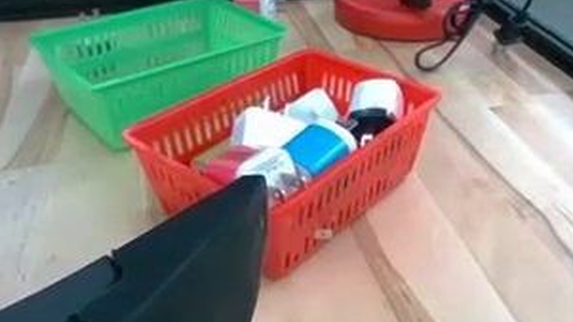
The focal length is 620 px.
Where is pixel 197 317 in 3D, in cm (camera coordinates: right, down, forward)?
(-1.0, 1.9, 8.2)

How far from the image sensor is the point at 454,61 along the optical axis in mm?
540

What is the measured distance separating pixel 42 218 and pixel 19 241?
19 mm

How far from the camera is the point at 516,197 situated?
0.380 meters

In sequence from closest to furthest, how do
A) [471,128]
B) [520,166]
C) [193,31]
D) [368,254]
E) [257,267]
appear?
[257,267] → [368,254] → [520,166] → [471,128] → [193,31]

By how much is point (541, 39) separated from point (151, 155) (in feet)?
1.255

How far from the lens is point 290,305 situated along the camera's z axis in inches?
12.26

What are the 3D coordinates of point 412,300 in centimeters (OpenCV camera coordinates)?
(6.3, 6.9, 30.9)

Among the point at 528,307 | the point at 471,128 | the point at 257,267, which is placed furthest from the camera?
the point at 471,128

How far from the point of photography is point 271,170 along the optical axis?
0.998 ft

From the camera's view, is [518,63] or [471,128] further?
[518,63]

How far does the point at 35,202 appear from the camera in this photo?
39.5cm

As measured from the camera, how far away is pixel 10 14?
65.0 cm

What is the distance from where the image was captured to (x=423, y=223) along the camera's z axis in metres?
0.356

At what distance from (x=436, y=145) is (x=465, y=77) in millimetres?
115

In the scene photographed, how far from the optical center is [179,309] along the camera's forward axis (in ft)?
0.252

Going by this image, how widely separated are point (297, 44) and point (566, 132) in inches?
10.19

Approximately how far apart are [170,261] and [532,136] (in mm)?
410

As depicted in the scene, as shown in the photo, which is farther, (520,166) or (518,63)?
(518,63)

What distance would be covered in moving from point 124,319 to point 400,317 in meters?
0.251

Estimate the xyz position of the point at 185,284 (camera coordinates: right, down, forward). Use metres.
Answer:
(-0.011, 0.014, 0.078)

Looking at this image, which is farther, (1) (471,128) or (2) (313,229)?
(1) (471,128)

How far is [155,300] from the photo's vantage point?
7.1cm
